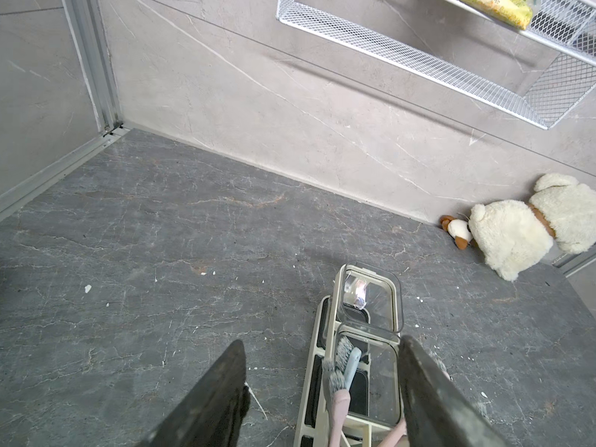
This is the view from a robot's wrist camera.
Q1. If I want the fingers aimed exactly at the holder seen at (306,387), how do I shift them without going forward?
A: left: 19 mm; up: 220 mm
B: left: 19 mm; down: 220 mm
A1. B

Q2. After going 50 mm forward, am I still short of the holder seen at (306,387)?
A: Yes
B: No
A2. A

